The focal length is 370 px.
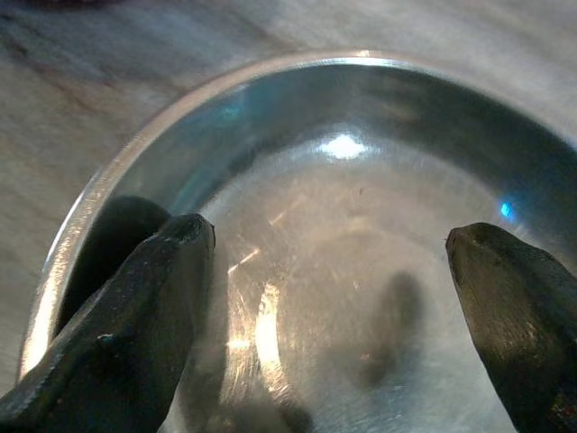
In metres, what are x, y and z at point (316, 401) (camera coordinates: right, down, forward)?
(0.008, 0.053, 0.102)

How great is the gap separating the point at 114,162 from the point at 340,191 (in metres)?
0.07

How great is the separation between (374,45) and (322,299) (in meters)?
0.12

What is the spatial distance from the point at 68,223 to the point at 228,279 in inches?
1.79

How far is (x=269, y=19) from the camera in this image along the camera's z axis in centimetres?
15.5

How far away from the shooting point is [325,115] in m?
0.13

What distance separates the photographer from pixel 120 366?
0.192 feet

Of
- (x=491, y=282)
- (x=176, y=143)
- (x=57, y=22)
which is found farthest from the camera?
(x=57, y=22)

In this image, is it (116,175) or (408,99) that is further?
(408,99)

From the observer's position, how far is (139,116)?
0.389 feet

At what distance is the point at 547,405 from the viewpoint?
0.06 metres

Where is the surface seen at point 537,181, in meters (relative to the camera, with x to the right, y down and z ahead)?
(0.088, -0.011, 0.129)

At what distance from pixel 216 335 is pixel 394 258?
6.1 cm

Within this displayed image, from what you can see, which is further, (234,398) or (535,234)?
(535,234)

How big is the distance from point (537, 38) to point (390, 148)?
0.439 ft

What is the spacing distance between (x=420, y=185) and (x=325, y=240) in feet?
0.14

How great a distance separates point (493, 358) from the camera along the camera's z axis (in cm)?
7.8

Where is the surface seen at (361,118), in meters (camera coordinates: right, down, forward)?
(0.027, -0.034, 0.135)

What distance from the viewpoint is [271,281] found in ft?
0.37

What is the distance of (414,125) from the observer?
13.4 centimetres

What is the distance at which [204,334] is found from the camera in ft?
0.34

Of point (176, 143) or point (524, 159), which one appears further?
point (524, 159)

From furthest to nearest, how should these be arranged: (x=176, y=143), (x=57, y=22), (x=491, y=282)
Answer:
(x=57, y=22), (x=176, y=143), (x=491, y=282)
